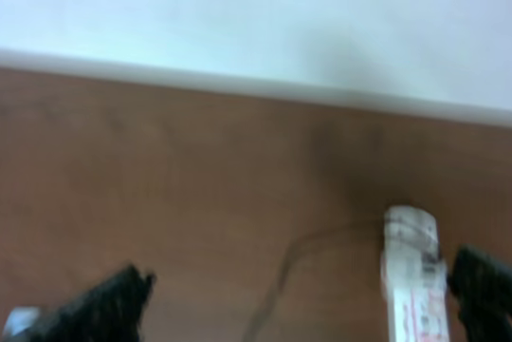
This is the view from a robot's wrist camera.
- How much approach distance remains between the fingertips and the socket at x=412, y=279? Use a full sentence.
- Along the gripper's pointing direction, the socket at x=412, y=279 lies ahead of the fingertips by 19.2 cm.
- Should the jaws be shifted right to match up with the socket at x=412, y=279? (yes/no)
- yes
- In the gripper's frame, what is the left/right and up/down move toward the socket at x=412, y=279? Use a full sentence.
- Aligning the claw with the socket at x=412, y=279 in the gripper's frame takes 14.3 cm to the right and 18.5 cm down.
